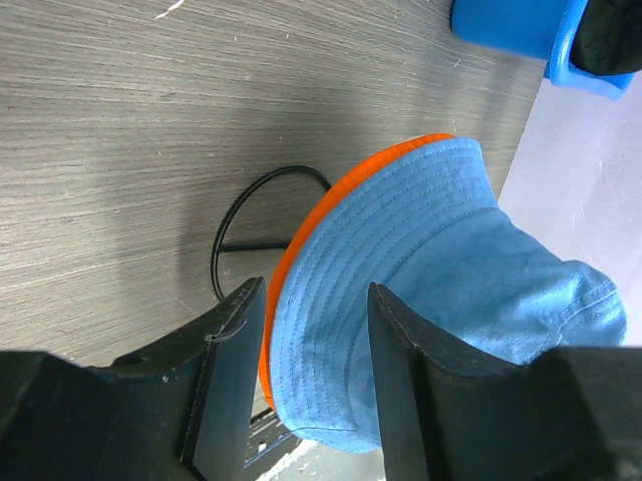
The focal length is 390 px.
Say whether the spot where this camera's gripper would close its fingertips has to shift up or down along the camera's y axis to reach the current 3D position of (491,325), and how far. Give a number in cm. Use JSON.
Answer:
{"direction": "down", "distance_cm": 2.2}

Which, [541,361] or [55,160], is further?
[55,160]

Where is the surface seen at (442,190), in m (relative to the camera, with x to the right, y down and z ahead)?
(0.073, -0.031, 0.235)

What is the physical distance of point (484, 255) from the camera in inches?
8.27

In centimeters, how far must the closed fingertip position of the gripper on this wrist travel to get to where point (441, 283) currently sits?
8.4

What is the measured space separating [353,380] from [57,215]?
0.18m

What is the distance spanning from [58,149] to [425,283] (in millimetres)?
201

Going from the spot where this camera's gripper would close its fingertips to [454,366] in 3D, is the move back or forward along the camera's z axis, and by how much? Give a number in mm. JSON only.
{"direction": "back", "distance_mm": 78}

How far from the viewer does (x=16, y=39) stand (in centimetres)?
17.0

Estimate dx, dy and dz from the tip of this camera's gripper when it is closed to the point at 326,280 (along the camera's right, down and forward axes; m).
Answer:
(0.005, 0.005, 0.073)

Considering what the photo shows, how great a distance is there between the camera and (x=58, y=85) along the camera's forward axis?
0.19 meters

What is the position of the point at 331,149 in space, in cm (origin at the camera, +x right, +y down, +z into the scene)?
(0.9, -8.2, 34.8)

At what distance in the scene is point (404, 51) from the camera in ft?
1.21

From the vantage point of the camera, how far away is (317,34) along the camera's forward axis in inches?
11.27

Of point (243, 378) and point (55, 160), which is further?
point (55, 160)

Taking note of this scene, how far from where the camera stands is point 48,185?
0.20 meters

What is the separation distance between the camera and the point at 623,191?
663 millimetres

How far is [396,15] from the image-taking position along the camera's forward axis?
34.0 centimetres

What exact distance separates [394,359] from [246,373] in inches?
1.74

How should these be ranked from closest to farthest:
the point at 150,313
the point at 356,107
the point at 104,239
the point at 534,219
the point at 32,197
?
the point at 32,197 < the point at 104,239 < the point at 150,313 < the point at 356,107 < the point at 534,219

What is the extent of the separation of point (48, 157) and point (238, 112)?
116 millimetres

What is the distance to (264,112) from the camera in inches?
11.03

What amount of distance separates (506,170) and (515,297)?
0.61 m

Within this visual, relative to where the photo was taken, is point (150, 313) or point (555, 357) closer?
point (555, 357)

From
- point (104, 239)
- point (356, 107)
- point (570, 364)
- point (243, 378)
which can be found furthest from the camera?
point (356, 107)

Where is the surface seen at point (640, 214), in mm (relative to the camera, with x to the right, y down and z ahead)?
(541, -46, 656)

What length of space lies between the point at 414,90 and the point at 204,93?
0.24 metres
